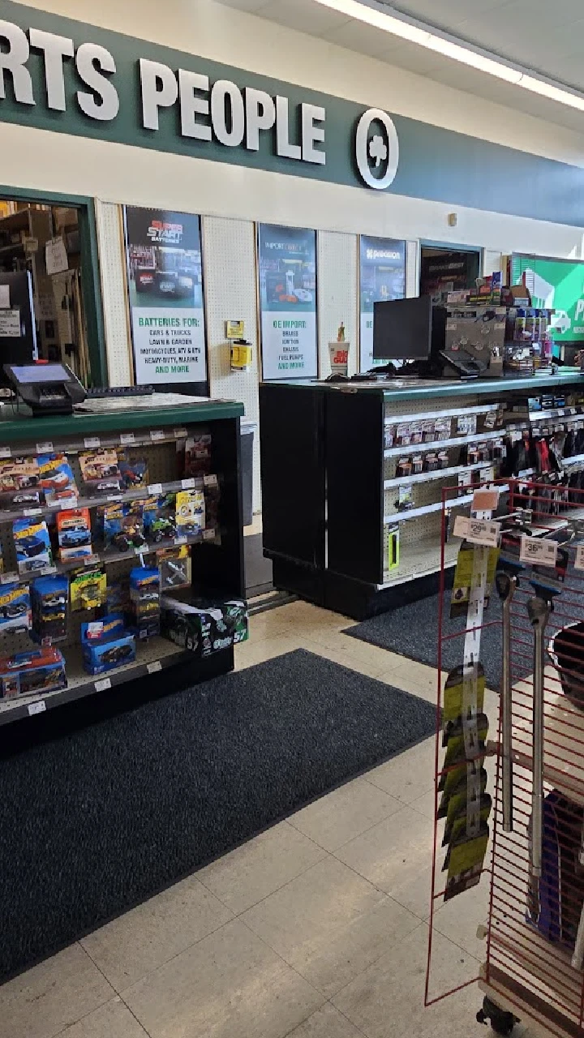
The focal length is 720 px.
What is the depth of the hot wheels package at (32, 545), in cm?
260.4
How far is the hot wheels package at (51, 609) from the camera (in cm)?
272.9
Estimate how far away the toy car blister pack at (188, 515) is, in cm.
305.7
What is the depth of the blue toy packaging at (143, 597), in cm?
305.9
